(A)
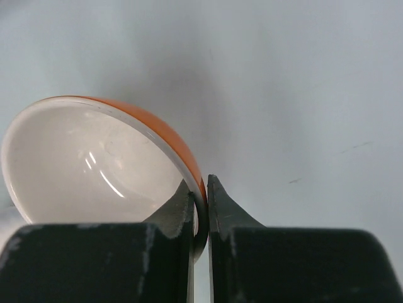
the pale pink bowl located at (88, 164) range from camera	0.16 meters
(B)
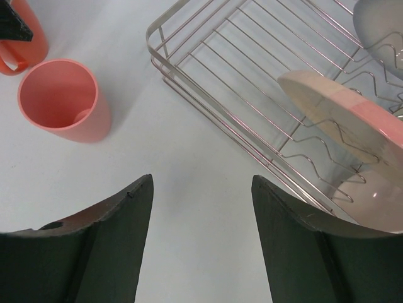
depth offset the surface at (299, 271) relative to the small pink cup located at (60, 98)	-0.22 meters
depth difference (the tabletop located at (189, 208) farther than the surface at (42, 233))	0.27 meters
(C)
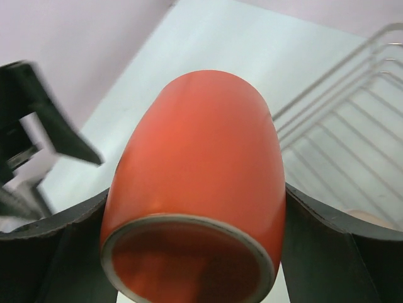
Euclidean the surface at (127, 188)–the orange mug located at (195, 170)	0.03 meters
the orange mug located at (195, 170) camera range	0.09 meters
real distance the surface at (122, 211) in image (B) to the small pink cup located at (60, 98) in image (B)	0.26 meters
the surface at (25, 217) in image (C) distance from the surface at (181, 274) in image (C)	0.17 meters
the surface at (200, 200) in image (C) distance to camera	0.08 meters
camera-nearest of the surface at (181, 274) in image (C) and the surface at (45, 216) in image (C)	the surface at (181, 274) in image (C)
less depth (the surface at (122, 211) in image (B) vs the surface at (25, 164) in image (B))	the surface at (122, 211) in image (B)
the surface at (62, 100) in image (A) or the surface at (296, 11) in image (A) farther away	the surface at (296, 11) in image (A)
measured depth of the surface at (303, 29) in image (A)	0.18 meters
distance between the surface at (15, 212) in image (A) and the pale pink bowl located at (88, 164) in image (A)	0.17 meters
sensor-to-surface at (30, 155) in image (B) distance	0.33 meters
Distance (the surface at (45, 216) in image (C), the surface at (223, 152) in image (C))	0.72 meters
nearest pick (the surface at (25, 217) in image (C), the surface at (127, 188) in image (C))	the surface at (127, 188) in image (C)
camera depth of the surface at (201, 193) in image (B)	0.34 meters
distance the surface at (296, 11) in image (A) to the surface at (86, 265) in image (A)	0.21 meters
